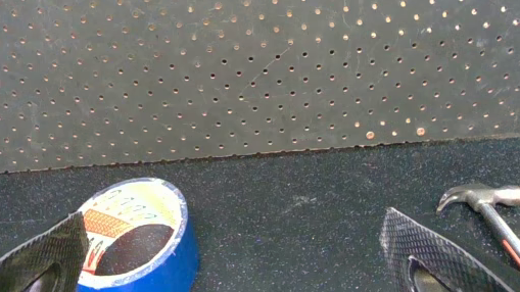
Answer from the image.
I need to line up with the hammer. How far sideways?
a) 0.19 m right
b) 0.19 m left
a) 0.19 m right

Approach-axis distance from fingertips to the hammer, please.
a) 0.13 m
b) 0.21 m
a) 0.13 m

